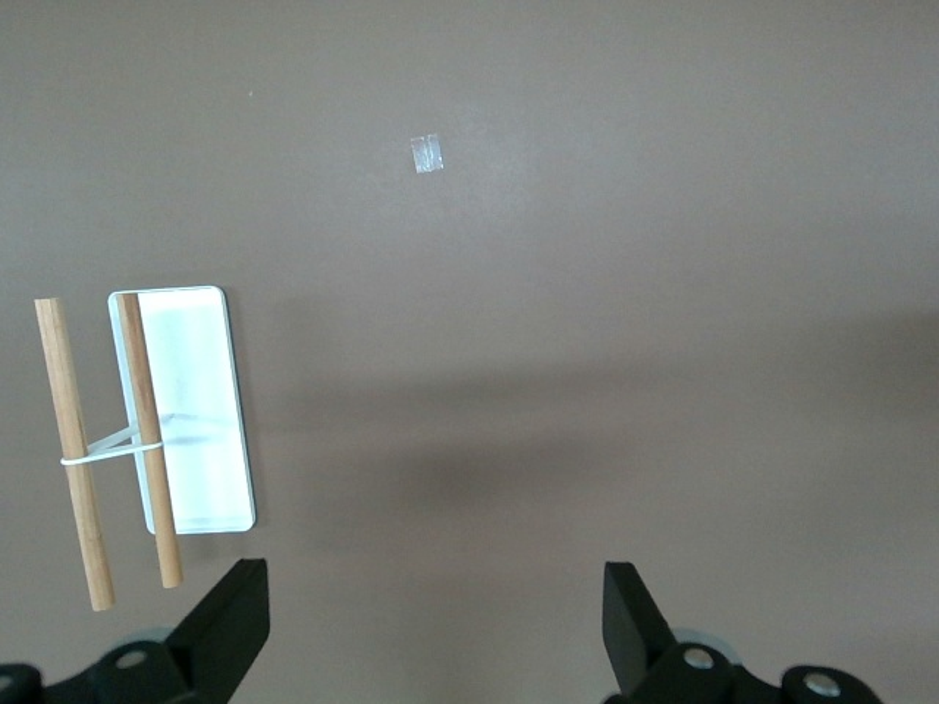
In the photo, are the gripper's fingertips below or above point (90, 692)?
above

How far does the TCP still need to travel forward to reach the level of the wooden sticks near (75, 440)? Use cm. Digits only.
24.5

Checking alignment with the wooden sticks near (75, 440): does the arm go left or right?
left

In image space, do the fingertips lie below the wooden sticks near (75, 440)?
yes

